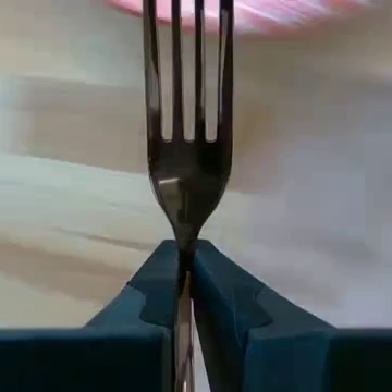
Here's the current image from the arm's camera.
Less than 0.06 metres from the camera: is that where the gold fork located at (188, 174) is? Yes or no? No.
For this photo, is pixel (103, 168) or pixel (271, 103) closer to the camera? Looks like pixel (271, 103).
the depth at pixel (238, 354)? Estimated at 0.065 metres.
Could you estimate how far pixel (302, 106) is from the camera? 0.162 metres, roughly.
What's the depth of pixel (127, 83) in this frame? 0.177 metres.
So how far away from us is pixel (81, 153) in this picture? It's 0.192 metres away.
